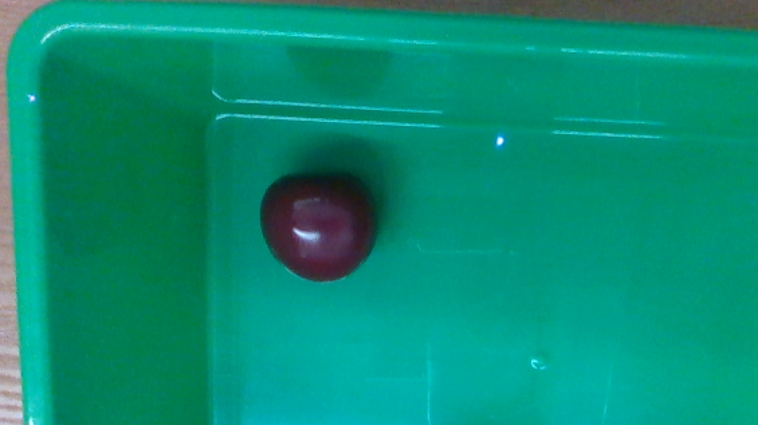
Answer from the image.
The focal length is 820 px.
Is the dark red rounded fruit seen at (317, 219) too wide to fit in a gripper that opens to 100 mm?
no

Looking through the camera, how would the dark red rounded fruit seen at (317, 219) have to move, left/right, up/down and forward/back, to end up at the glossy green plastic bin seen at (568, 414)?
123 mm to the right, 95 mm down, 62 mm forward

